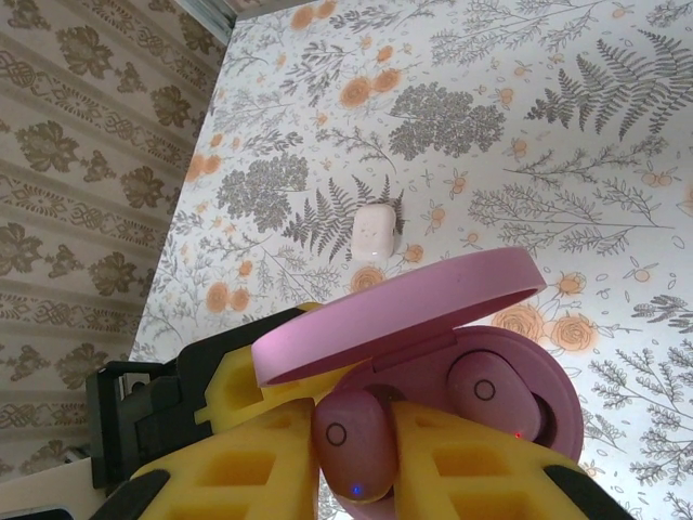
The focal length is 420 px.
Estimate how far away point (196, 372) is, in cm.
11.3
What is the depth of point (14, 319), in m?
0.545
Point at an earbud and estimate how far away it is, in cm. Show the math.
Pixel: (487, 392)
Edges: (448, 375), (538, 406)
Apparent size = √((538 − 448)² + (406 − 375)²) = 95 px
Physical size ≈ 1.9 cm
Distance from the camera = focal length × physical size / apparent size = 420 × 1.9 / 95 = 8.4 cm
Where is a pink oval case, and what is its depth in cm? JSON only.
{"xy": [401, 325], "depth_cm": 6.6}
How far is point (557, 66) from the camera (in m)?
0.386
